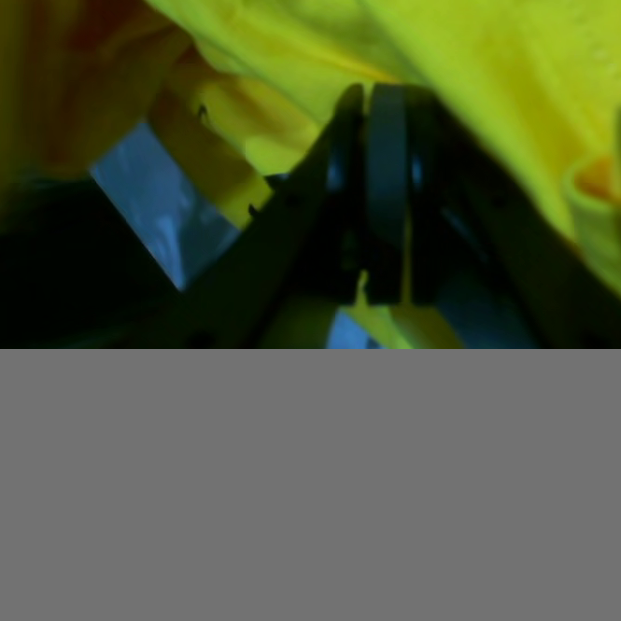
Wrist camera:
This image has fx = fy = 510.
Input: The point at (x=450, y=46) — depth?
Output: The point at (x=450, y=46) sits about 9.1 cm away.
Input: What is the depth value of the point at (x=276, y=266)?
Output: Maybe 7.2 cm.
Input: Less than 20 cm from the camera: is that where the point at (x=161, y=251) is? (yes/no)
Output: No.
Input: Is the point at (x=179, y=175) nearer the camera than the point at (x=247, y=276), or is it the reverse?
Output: The point at (x=247, y=276) is nearer the lens.
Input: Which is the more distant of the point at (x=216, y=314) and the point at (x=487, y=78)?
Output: The point at (x=487, y=78) is the more distant one.
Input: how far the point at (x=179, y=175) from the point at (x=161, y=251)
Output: It's about 7.6 cm.
